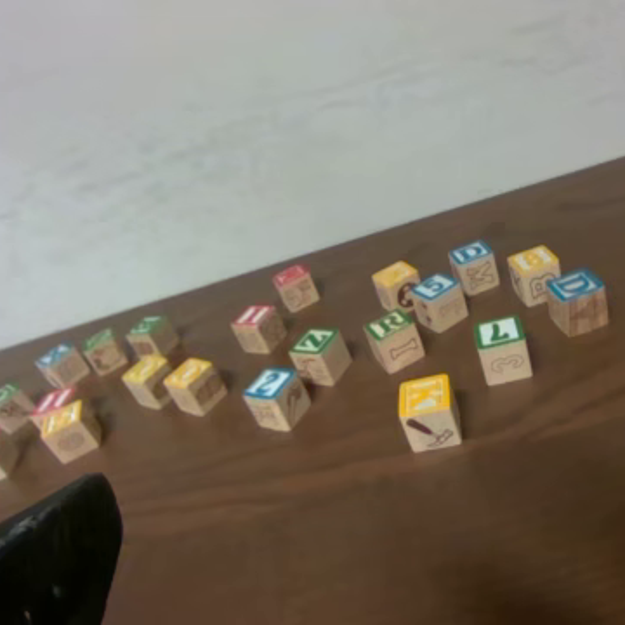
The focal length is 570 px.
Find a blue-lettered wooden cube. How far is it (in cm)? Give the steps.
Location: (577, 289)
Edge pixels: (568, 273), (587, 331)
Size in the image = √((587 - 568)² + (331 - 273)²) = 61 px
True size ≈ 4.1 cm
Depth = focal length × true size / size in the image = 570 × 4.1 / 61 = 38.3 cm
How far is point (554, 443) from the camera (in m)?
0.31
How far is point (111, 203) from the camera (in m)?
0.59
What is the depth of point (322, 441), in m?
0.37
